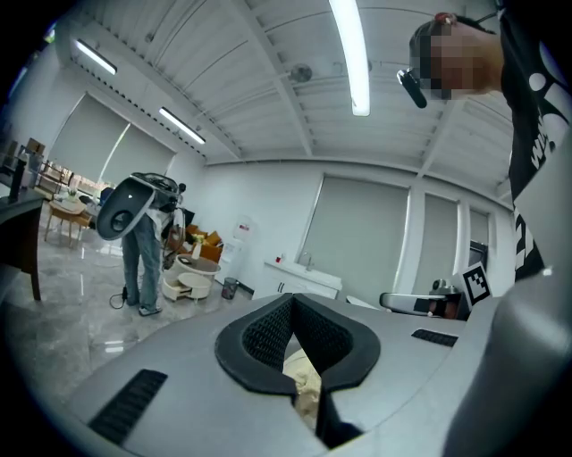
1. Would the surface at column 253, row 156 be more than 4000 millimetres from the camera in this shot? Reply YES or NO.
NO
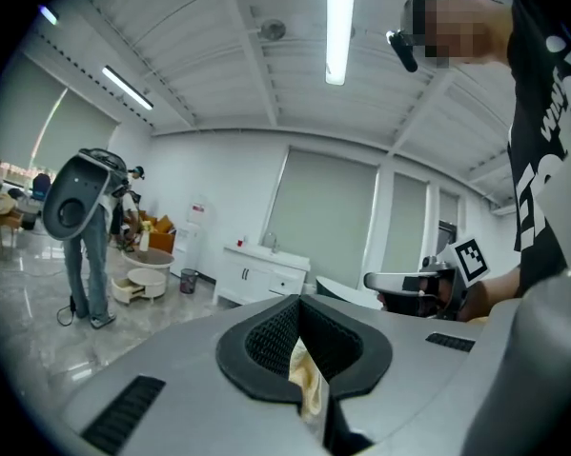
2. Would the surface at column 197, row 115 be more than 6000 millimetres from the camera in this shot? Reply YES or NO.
NO
